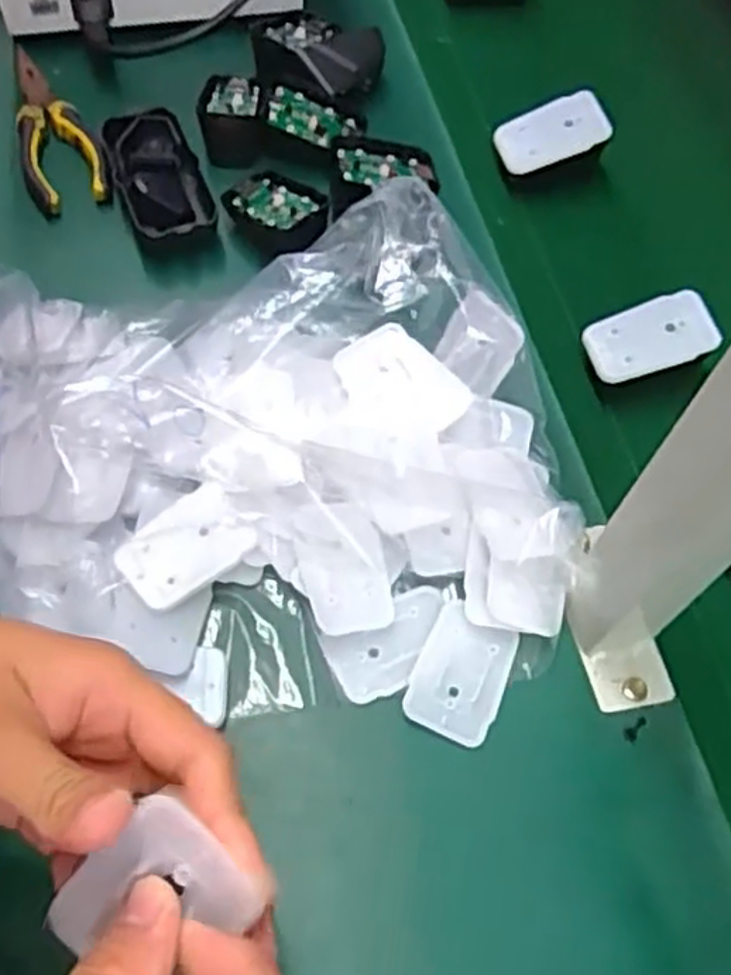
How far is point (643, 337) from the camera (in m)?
0.517
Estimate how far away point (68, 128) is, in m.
0.590
